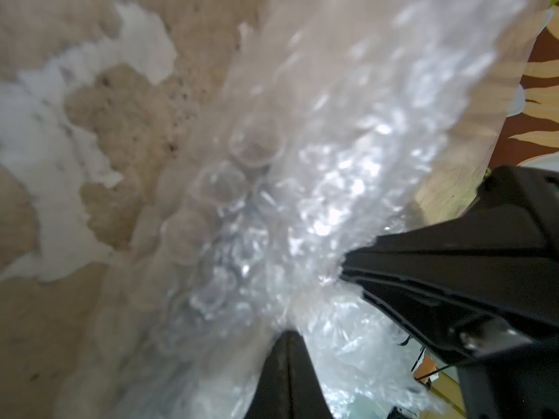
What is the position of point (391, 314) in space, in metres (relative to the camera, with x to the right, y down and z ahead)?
(0.056, 0.049, 0.116)

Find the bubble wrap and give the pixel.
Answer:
(314, 163)

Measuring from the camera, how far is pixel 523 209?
0.091 m

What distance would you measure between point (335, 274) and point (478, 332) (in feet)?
0.221

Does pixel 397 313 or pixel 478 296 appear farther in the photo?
pixel 397 313

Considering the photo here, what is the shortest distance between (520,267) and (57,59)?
0.456 feet

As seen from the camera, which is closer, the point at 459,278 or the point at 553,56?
the point at 459,278

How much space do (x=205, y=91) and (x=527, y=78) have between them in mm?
635

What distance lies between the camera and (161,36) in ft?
0.175

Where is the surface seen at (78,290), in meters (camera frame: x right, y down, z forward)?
(-0.050, 0.019, 0.060)

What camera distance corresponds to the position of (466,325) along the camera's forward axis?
10.4 centimetres

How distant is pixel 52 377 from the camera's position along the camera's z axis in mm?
62

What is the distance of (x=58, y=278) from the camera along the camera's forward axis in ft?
0.185

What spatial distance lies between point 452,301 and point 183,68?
0.380ft

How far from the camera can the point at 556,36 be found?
1.261 feet

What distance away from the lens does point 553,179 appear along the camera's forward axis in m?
0.101

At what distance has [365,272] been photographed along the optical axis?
0.324 ft

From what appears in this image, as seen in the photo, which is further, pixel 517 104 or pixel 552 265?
pixel 517 104
